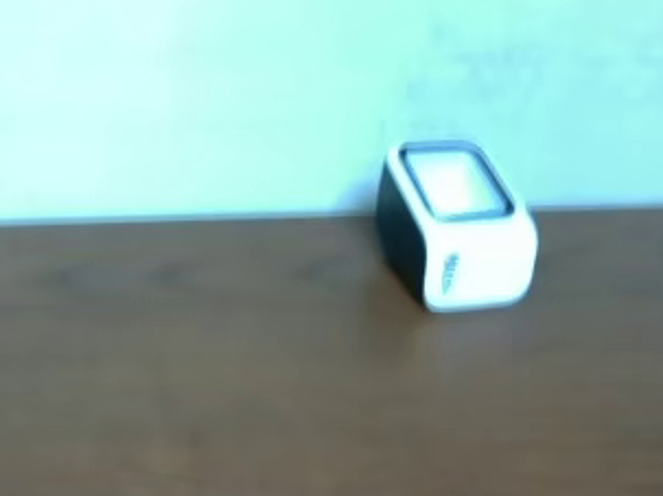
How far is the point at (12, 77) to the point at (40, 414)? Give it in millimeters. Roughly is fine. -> 268 mm
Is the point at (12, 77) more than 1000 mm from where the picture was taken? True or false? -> false
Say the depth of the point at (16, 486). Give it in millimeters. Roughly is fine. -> 337 mm
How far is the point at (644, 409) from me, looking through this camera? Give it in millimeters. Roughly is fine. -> 468 mm
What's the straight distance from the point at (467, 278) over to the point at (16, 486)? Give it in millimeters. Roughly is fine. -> 328 mm
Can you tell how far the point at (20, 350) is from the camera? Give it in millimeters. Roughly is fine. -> 431 mm
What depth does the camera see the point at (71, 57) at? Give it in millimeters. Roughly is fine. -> 518 mm
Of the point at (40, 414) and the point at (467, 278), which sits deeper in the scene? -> the point at (467, 278)
